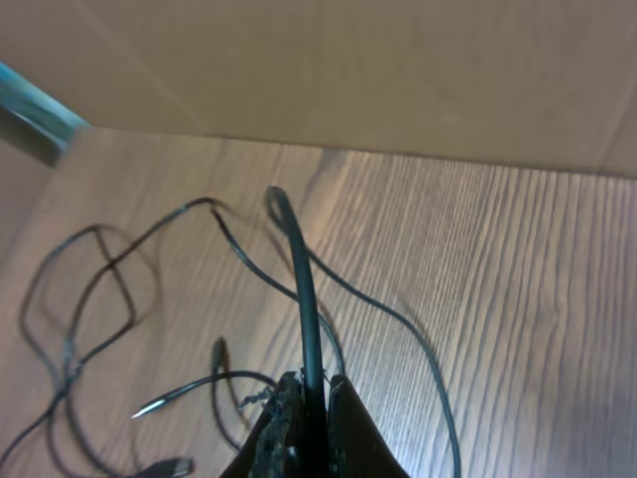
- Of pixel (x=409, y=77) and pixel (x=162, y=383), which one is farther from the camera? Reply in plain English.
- pixel (x=162, y=383)
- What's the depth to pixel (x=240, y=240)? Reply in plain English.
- 0.433 meters from the camera.
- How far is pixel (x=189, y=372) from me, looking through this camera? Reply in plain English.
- Looks like 0.401 meters.
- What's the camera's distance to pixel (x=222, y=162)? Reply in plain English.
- The depth is 0.477 meters.
